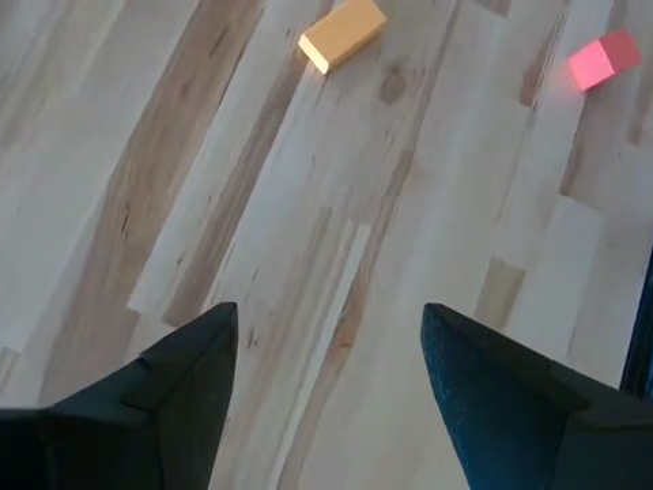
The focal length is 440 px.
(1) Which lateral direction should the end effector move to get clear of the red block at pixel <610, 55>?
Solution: Left
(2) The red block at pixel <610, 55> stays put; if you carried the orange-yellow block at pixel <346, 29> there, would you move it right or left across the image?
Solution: Right
